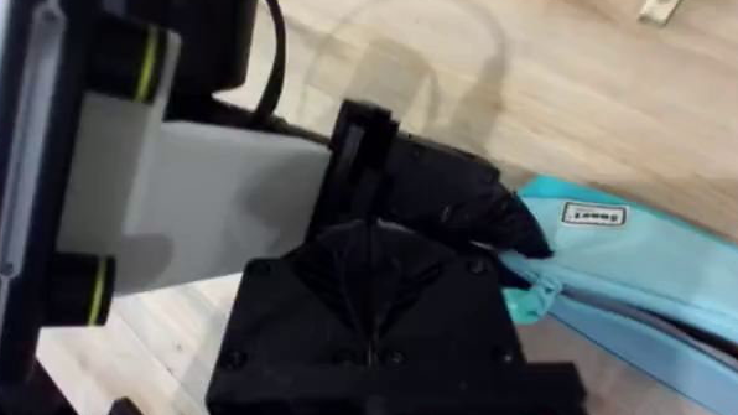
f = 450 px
- Distance of point (555,263) from the lens (cm)?
= 22.9
- how far is point (175,134) from point (133,247) in real life
In cm, please.
= 4.4
- Tell me the distance between point (582,135) and point (555,263). In cm, please.
= 12.1
- Measure how much further back point (513,26) is relative to point (175,134). In cm, please.
= 16.5
- which one is more distant point (108,96) or point (582,135)
= point (582,135)
- Of the two, point (14,337) and point (133,247), which one is farther back?
= point (133,247)
- Estimate the true distance between point (108,96) and point (14,337). In cm, please.
= 7.5
